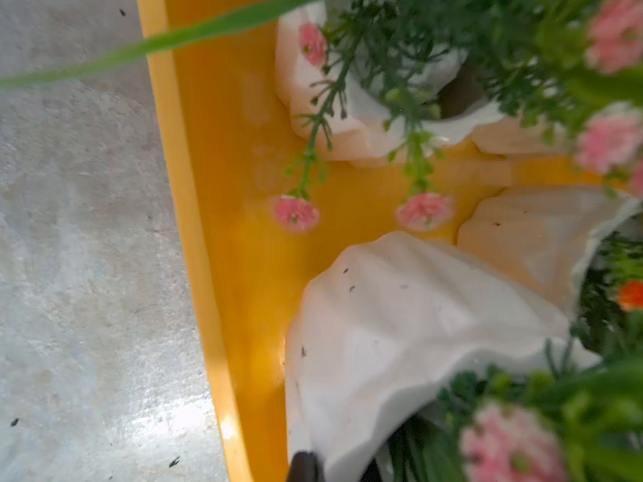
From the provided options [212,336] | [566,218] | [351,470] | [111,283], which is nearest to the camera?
[351,470]

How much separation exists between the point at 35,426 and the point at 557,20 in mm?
249

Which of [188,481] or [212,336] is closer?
[212,336]

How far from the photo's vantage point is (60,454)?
19.5cm

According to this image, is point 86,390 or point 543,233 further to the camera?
point 86,390

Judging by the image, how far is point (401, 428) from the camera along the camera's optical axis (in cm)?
8.8

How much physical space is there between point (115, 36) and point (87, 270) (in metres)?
0.10

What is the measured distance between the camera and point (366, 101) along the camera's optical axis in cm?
12.3

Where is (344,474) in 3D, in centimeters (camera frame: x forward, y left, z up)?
(8.1, -0.5, -4.6)

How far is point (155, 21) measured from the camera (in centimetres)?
12.1

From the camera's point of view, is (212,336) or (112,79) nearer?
(212,336)

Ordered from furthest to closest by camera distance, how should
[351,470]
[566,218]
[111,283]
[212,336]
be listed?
[111,283]
[566,218]
[212,336]
[351,470]

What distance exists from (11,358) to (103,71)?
0.13 metres

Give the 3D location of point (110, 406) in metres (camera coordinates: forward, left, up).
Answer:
(0.198, 0.106, -0.078)

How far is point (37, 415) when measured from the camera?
191 mm

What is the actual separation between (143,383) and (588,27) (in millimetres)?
217

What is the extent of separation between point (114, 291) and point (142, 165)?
2.32 inches

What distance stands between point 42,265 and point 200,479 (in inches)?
5.16

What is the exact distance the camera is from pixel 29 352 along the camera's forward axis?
0.19 meters

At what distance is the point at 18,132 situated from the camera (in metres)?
0.18

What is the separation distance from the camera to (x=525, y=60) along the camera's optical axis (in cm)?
7.8

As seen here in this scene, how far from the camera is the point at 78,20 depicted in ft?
0.58

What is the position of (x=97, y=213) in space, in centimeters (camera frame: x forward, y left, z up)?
(18.8, 10.5, 1.2)
